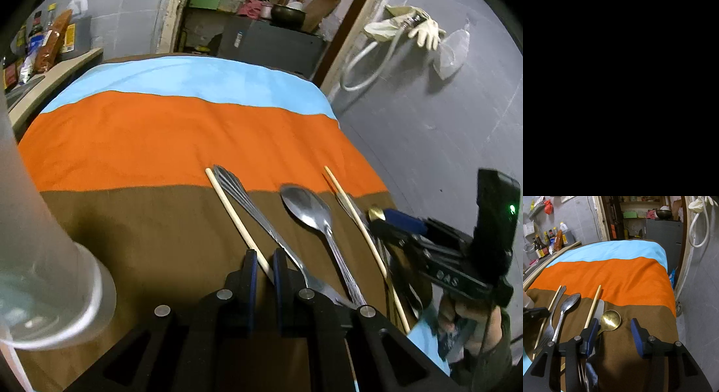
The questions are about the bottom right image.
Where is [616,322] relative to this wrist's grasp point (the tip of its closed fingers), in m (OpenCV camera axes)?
(0.003, -0.001, -0.005)

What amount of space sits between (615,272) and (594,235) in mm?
649

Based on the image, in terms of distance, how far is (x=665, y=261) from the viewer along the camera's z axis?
0.904 feet

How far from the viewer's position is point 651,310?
0.446 ft

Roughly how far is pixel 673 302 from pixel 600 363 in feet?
0.51

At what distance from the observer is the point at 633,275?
0.651 ft

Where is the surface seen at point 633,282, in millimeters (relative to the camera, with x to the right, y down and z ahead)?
(26, -24, 187)

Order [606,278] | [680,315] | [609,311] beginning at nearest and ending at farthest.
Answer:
[609,311]
[606,278]
[680,315]

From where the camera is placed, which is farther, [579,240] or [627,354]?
[579,240]

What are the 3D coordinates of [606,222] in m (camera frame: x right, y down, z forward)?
(-0.107, -0.592, 0.590)

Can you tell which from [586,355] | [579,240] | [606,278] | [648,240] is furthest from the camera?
[579,240]

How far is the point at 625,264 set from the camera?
23.5 centimetres

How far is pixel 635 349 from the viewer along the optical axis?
0.10 meters

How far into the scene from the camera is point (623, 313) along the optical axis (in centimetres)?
13.9

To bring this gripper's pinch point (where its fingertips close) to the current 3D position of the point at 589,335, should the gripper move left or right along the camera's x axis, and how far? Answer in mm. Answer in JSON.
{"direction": "left", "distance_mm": 19}

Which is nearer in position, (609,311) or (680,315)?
(609,311)

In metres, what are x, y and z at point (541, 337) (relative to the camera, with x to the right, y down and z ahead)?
(-0.142, 0.079, 0.106)

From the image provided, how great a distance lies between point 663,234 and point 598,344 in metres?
1.13

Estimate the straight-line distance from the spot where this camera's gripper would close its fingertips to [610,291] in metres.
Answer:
0.07

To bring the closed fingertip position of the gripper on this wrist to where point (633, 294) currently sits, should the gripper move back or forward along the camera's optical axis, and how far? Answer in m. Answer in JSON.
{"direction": "forward", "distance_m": 0.039}

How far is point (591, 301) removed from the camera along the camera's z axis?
0.16 meters

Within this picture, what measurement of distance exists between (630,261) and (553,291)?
0.23 meters

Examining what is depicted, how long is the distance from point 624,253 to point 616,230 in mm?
1229

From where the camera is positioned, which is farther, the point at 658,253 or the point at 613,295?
the point at 658,253

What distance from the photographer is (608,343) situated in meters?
0.11

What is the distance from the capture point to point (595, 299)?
15.4cm

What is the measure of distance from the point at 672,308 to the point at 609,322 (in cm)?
10.9
